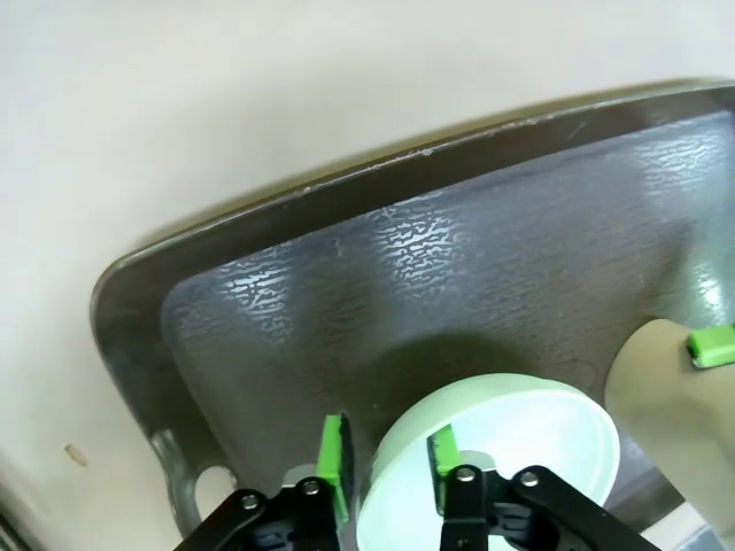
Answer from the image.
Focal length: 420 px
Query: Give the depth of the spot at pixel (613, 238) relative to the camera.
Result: 17.2 centimetres
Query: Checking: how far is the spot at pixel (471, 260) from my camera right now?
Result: 16.7 centimetres
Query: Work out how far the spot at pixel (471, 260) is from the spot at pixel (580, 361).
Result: 8.3 centimetres
